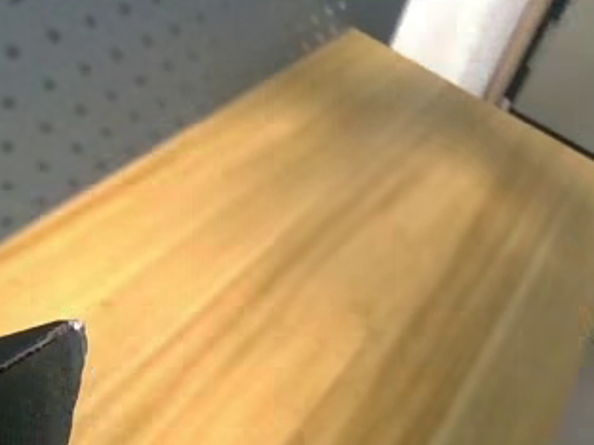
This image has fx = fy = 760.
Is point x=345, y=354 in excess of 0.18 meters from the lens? yes
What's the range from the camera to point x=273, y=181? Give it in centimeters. about 46.4 centimeters
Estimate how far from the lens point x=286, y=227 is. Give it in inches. about 17.1 inches
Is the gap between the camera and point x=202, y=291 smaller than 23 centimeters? no
